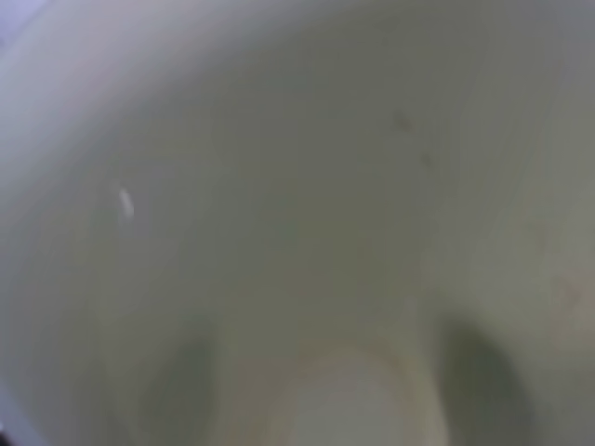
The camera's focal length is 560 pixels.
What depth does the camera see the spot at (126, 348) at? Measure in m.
Approximately 0.152 m.
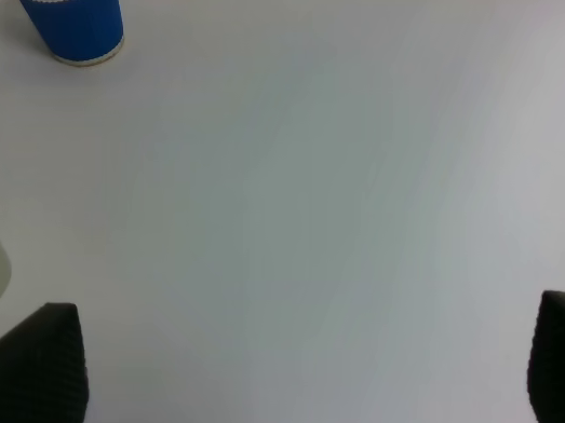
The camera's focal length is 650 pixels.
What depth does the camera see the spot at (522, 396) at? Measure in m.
Approximately 0.338 m.
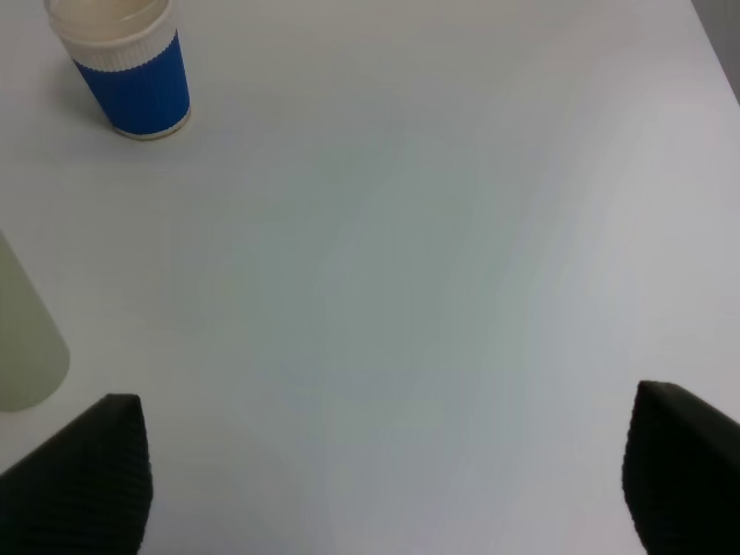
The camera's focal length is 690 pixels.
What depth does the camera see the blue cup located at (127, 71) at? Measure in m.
Approximately 0.429 m.
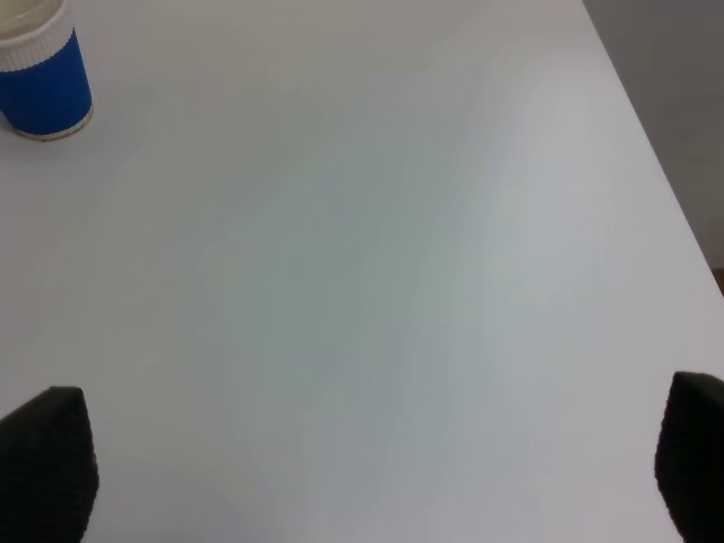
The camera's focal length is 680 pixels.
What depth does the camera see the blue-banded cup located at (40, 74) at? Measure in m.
Approximately 0.418 m.
